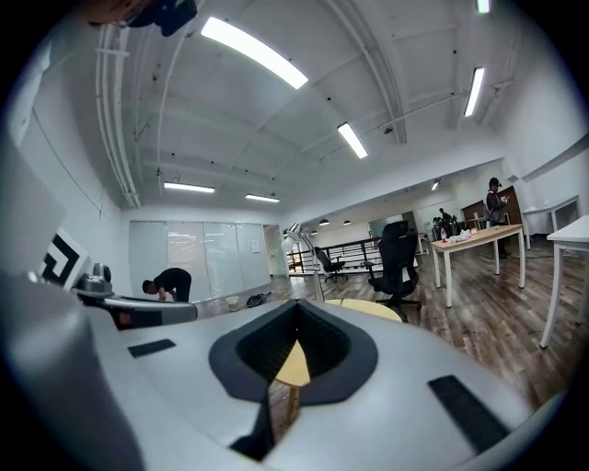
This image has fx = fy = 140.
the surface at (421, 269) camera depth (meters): 2.7
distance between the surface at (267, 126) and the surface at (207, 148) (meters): 1.6
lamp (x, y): (292, 234)
